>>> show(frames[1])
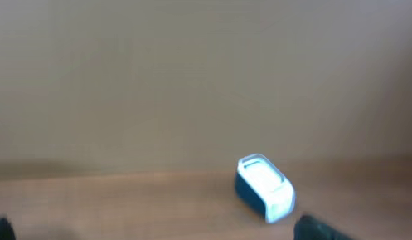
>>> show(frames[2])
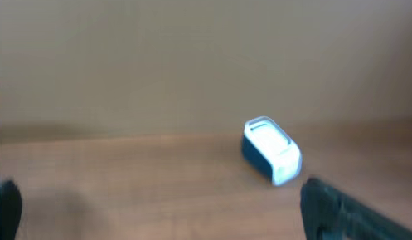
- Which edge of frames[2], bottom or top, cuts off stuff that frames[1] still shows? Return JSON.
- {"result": "top"}
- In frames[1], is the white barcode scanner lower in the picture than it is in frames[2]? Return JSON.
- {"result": "yes"}
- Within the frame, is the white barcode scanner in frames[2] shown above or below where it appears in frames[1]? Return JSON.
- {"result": "above"}
